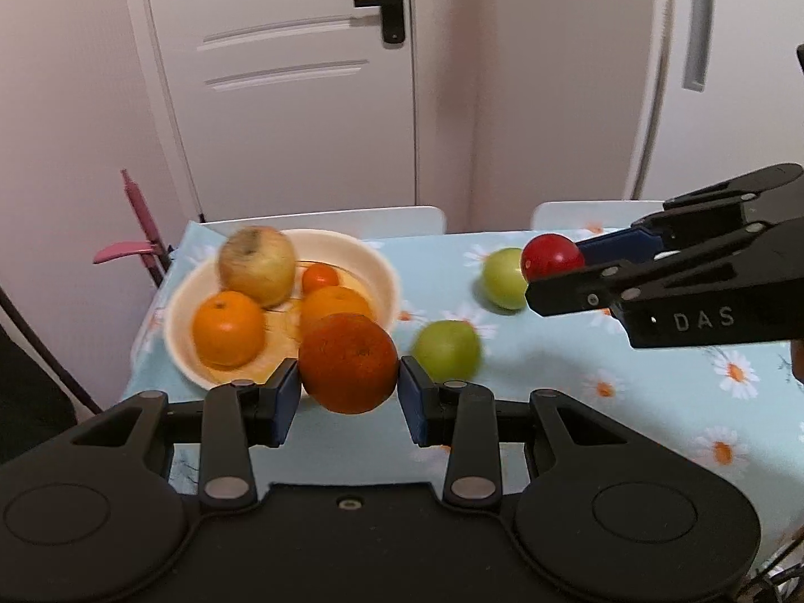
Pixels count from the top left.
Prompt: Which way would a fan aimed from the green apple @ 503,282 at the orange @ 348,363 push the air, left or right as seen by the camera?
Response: Left.

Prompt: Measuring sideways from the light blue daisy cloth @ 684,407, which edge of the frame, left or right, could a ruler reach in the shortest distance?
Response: Right.

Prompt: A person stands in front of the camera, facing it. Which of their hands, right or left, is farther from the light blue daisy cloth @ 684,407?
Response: Right.

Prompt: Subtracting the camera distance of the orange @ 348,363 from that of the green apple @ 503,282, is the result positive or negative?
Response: Positive.

